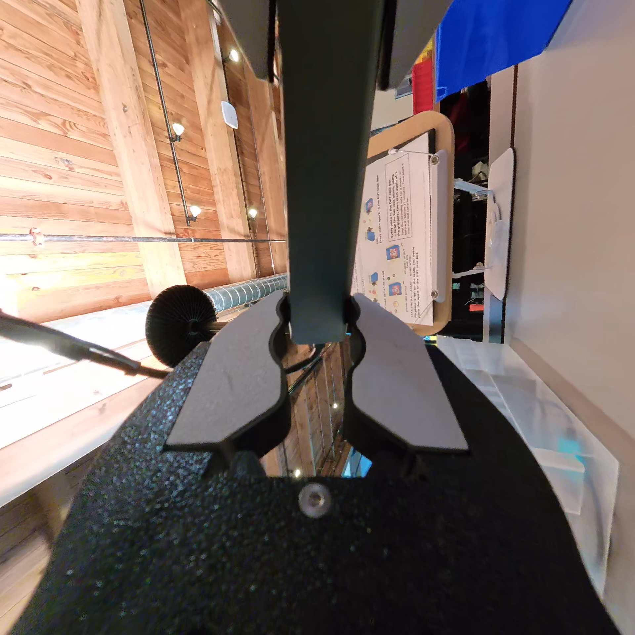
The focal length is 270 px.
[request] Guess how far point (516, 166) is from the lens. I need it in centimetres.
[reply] 36.8
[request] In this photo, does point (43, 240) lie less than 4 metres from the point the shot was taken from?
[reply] Yes
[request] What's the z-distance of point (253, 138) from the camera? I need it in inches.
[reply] 175.4
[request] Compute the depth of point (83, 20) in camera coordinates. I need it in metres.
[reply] 2.203
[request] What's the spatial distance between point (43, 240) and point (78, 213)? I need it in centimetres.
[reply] 84.9
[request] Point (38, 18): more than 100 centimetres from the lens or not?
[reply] Yes
